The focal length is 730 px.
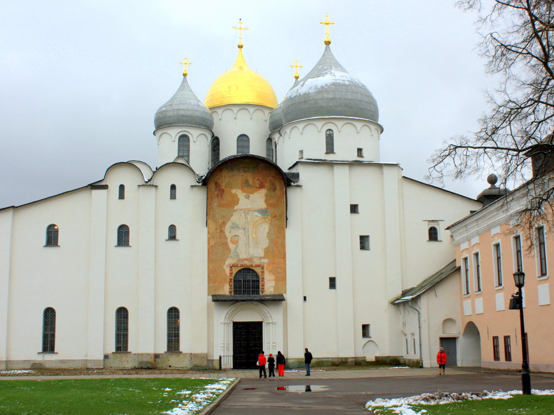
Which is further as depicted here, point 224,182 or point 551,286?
point 224,182

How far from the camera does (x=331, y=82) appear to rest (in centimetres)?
3793

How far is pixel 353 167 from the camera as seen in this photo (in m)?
36.2

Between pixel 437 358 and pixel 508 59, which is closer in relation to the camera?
pixel 508 59

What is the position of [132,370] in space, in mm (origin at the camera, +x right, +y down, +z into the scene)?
(-6459, 7290, 32442)

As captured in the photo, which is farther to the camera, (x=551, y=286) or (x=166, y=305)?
(x=166, y=305)

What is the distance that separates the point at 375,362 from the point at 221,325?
24.5ft

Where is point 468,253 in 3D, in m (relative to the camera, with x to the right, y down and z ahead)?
(8.38, 2.01, 31.91)

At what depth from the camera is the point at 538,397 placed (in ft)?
48.4

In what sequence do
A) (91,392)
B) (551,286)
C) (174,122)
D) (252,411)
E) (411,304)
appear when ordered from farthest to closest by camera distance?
(174,122) → (411,304) → (551,286) → (91,392) → (252,411)

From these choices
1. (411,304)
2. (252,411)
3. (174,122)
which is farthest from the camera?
(174,122)

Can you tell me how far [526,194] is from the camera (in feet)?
53.0

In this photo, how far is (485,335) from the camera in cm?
2964

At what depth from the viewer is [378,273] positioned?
115 feet

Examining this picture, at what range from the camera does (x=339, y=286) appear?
34.5 meters

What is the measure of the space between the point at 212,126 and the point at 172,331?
12870mm

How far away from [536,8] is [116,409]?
1229 centimetres

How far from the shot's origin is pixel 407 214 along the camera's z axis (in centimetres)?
3603

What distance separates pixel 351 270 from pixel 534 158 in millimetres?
12418

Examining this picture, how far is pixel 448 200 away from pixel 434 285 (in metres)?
5.72

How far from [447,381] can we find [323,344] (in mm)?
11989

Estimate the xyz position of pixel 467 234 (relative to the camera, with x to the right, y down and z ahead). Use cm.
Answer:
(838, 118, 3211)

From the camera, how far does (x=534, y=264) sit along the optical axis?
2522cm
